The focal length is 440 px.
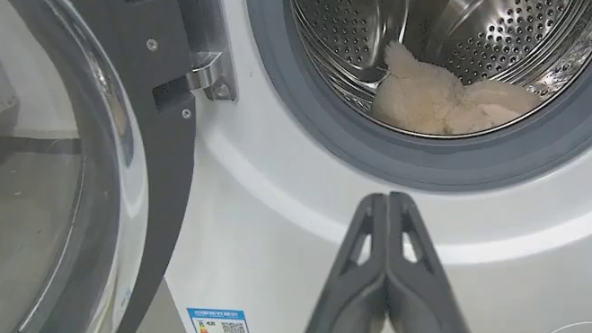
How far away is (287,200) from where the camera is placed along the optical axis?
45.2cm

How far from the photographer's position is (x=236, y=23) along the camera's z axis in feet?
1.223

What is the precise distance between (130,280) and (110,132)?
0.267 ft

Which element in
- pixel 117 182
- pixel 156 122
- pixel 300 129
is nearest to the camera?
pixel 117 182

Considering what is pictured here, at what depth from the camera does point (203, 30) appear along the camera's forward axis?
0.373 m

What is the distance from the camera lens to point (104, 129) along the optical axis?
0.242 meters

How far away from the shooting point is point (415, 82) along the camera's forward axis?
1.729ft

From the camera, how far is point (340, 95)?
46.7 centimetres

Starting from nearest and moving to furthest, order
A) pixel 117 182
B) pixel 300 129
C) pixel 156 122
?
1. pixel 117 182
2. pixel 156 122
3. pixel 300 129

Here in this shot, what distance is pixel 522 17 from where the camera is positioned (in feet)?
2.081

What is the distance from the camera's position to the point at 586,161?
1.188 ft

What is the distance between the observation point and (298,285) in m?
0.500

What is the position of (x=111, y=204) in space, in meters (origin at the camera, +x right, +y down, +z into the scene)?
(-0.098, 0.021, 0.266)

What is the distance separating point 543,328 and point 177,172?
435 millimetres

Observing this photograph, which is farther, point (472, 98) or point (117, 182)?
point (472, 98)

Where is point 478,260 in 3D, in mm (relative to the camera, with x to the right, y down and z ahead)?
(187, 100, 429)

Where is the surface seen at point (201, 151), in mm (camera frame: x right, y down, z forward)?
(-82, -13, 422)

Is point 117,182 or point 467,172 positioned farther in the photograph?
point 467,172

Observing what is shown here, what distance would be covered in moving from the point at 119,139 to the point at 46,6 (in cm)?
6.9

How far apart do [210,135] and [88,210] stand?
5.74 inches

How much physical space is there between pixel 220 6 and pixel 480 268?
0.347 metres

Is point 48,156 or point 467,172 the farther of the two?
point 467,172

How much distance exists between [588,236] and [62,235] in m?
0.434
